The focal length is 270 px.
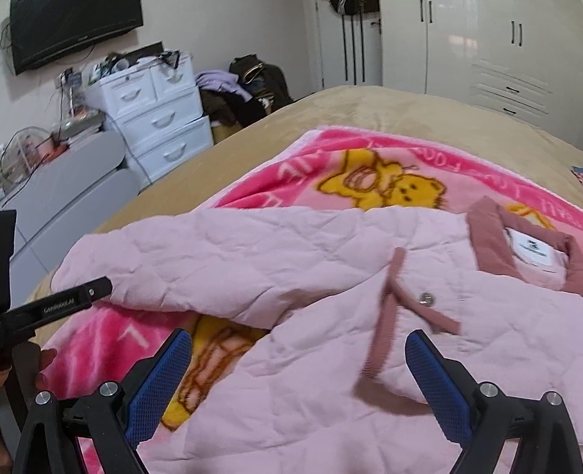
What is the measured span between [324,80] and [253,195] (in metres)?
3.118

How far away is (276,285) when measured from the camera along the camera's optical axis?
0.246 m

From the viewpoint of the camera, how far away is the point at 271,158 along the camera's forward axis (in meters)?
0.589

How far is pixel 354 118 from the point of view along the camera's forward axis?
2.621 feet

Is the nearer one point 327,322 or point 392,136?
point 327,322

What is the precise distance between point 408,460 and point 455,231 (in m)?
0.271

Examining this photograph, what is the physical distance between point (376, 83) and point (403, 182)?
281.4 centimetres

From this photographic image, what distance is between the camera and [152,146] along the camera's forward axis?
1153 millimetres

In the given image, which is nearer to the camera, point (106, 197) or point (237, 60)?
point (106, 197)

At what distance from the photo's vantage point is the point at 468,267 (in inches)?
10.31

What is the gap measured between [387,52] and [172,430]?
2641 mm

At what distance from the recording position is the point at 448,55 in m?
1.588

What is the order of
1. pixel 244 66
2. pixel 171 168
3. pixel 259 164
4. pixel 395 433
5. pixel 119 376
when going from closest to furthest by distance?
1. pixel 395 433
2. pixel 119 376
3. pixel 259 164
4. pixel 171 168
5. pixel 244 66

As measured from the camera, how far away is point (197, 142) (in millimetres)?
1387

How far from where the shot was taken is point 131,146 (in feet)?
3.494

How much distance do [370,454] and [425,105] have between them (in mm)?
1274

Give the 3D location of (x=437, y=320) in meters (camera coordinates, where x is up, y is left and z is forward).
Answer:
(-0.068, -0.122, 0.193)

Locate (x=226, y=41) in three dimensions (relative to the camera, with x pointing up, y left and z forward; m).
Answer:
(1.574, 0.527, 1.701)

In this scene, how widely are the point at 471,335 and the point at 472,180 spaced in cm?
39.2

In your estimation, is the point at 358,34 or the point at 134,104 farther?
the point at 358,34

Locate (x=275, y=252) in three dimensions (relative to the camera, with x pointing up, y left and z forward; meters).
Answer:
(-0.017, 0.017, 0.286)

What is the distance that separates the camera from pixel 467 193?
1.362 ft

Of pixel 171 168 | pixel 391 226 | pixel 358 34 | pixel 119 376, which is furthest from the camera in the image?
pixel 358 34
